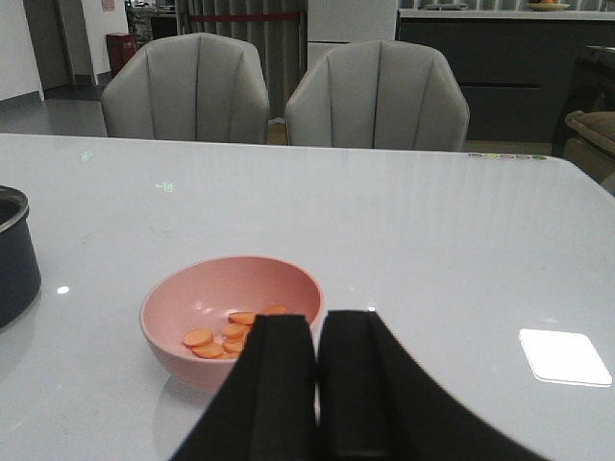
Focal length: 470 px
Input: Give me the range from the camera to point (356, 85). Roughly is fine.
Output: around 1231 millimetres
Input: In the actual world, point (40, 269) is how far from the bowl located at (182, 306)? Roughly is fine.
Output: around 209 millimetres
Input: please estimate depth for the bowl located at (182, 306)
Roughly is fine.
Output: around 401 millimetres
Input: How far off is point (137, 342) from whoever took this picture? Roughly is fine.
Output: around 400 millimetres
Input: Between point (39, 405) and point (536, 290), what's closest to the camera?
Output: point (39, 405)
Input: What's the distance to point (124, 269) from the camera position? Roughly is fine.
Output: around 508 millimetres
Input: Please tell me the depth of point (40, 269) as seen from the camera. Roughly is fine.
Output: around 507 millimetres
Input: How far back from the lens is point (519, 317)? Roughly is fine.
Output: around 432 millimetres
